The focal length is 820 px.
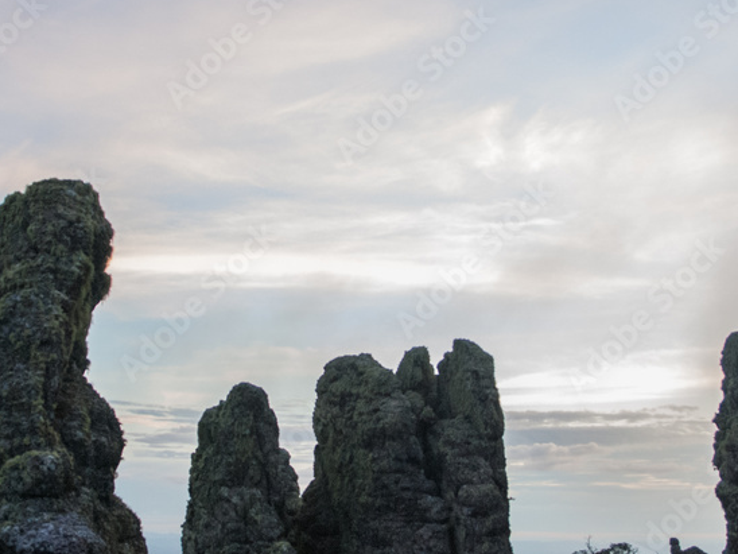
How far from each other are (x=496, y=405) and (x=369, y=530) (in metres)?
10.0

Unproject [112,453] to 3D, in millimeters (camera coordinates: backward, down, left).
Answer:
(-20126, 4464, 6479)

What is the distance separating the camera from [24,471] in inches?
651

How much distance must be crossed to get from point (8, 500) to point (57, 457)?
4.13 feet

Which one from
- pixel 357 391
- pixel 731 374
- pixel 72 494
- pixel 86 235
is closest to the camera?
pixel 72 494

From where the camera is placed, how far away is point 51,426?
59.6 ft

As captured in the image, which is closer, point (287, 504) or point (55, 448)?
point (55, 448)

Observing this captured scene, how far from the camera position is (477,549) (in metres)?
42.3

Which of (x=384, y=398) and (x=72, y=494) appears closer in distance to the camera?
(x=72, y=494)

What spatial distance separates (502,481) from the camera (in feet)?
148

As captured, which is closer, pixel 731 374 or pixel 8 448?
pixel 8 448

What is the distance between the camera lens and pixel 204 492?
1704 inches

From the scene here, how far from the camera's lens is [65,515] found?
16.4 m

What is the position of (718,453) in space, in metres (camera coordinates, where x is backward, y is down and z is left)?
(-38.44, 8.19, -16.03)

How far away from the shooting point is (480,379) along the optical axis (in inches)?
1838

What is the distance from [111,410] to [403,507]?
25.2m

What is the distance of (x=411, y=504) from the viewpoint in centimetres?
4312

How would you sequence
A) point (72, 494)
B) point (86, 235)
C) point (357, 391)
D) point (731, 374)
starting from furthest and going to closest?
1. point (357, 391)
2. point (731, 374)
3. point (86, 235)
4. point (72, 494)

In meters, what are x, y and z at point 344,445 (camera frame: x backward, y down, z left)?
(-45.59, 9.50, 1.46)

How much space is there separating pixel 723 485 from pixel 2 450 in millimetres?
31844

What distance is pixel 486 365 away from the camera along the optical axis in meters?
47.3

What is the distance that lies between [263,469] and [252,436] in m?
1.92

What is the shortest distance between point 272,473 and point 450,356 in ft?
41.6
